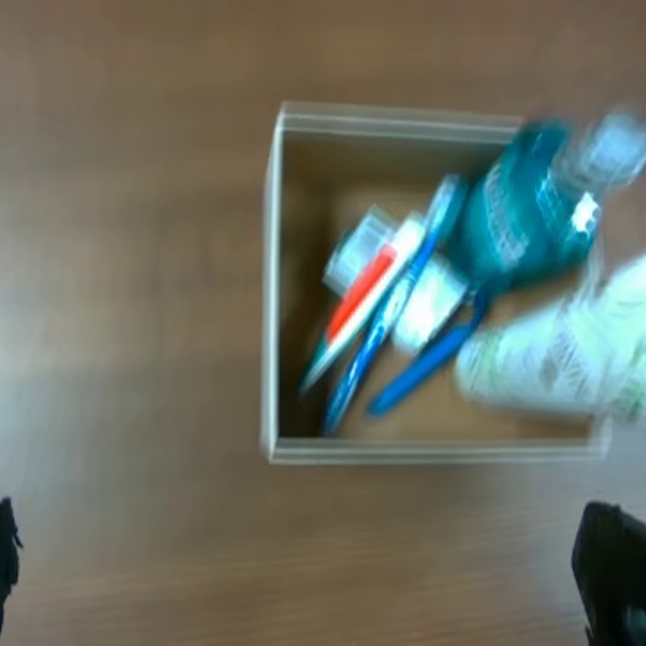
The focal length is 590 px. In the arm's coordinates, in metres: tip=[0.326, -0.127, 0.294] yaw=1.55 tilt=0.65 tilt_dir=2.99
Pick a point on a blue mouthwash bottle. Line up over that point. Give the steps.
Blue mouthwash bottle: pixel (532, 218)
Spot straight below the gripper: (248, 458)
Gap right in the image ~ 0.144 m
Gap up in the image ~ 0.132 m
Image right, in the arm's axes = (cos(yaw), sin(yaw)) = (cos(1.55), sin(1.55)) = (0.021, 1.000)
Image up, in the arm's axes = (-sin(yaw), cos(yaw)) = (-1.000, 0.021)
Move = gap right * image right + gap up * image up = 0.144 * (0.021, 1.000) + 0.132 * (-1.000, 0.021) = (-0.129, 0.147) m
Target = tip + move = (0.326, -0.127) + (-0.129, 0.147) = (0.197, 0.020) m
Distance to move = sqrt((-0.129)**2 + 0.147**2) = 0.196 m
Lined up before the move (within 0.02 m)? 0.196 >= 0.02, so no
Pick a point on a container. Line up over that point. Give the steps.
Container: pixel (359, 155)
Spot straight below the gripper: (248, 458)
Gap right in the image ~ 0.062 m
Gap up in the image ~ 0.189 m
Image right, in the arm's axes = (cos(yaw), sin(yaw)) = (cos(1.55), sin(1.55)) = (0.021, 1.000)
Image up, in the arm's axes = (-sin(yaw), cos(yaw)) = (-1.000, 0.021)
Move = gap right * image right + gap up * image up = 0.062 * (0.021, 1.000) + 0.189 * (-1.000, 0.021) = (-0.188, 0.066) m
Target = tip + move = (0.326, -0.127) + (-0.188, 0.066) = (0.138, -0.061) m
Distance to move = sqrt((-0.188)**2 + 0.066**2) = 0.199 m
Lined up before the move (within 0.02 m)? 0.199 >= 0.02, so no
